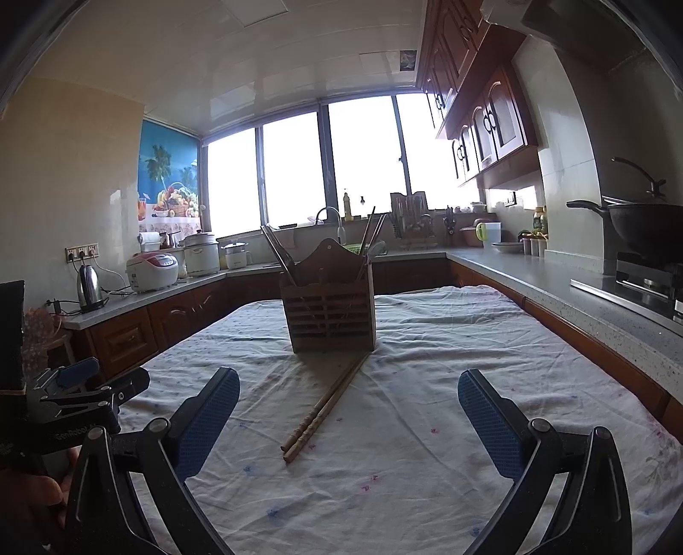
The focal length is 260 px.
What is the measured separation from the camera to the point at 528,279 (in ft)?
1.73

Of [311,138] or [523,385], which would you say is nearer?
[523,385]

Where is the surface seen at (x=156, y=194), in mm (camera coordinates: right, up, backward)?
(-1586, 820, -1661)

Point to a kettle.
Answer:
[90, 288]

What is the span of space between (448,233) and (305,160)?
1389mm

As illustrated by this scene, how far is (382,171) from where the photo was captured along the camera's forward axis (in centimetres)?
204.2

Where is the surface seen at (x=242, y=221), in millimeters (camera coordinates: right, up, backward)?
(-1003, 682, -2333)

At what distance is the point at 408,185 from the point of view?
6.628 feet

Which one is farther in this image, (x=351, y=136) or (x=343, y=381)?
(x=351, y=136)

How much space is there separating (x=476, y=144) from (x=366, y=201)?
3.477ft

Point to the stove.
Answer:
(646,279)

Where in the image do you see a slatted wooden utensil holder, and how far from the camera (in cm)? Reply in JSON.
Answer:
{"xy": [331, 310], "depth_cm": 41.5}

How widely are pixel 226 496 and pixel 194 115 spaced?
271.9 cm

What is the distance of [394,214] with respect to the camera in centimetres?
174.6

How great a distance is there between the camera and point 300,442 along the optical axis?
21.4 cm

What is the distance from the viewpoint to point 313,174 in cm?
214.6

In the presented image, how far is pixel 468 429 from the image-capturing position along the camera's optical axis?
204 mm

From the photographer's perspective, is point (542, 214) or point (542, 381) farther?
point (542, 214)

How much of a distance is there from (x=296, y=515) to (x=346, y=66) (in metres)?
2.29

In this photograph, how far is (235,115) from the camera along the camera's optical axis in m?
1.97

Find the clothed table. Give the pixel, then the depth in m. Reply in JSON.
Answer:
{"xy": [427, 427], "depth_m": 0.221}
